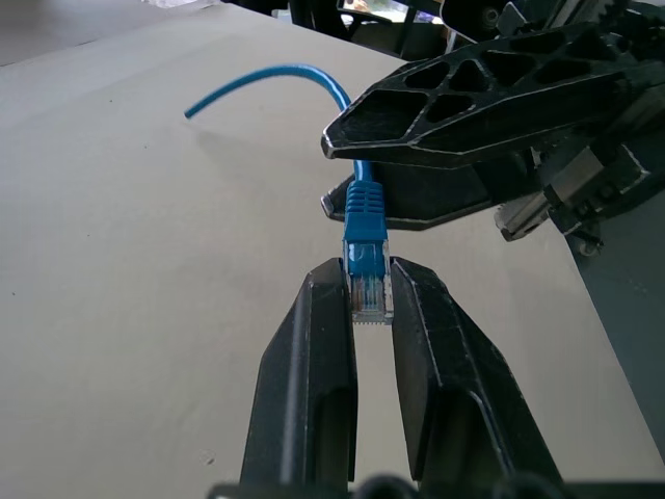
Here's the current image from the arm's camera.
Point (x=464, y=163) — depth?
A. 12 millimeters
B. 47 millimeters
C. 91 millimeters
D. 24 millimeters
C. 91 millimeters
So how far is point (x=464, y=163) from point (x=611, y=178)?
A. 68 millimeters
B. 43 millimeters
B. 43 millimeters
does the camera sit more than 120 millimeters from point (x=301, y=309)
A. Yes
B. No
B. No
Point (x=201, y=140) or point (x=611, y=178), farther from camera?
A. point (x=611, y=178)
B. point (x=201, y=140)
B. point (x=201, y=140)
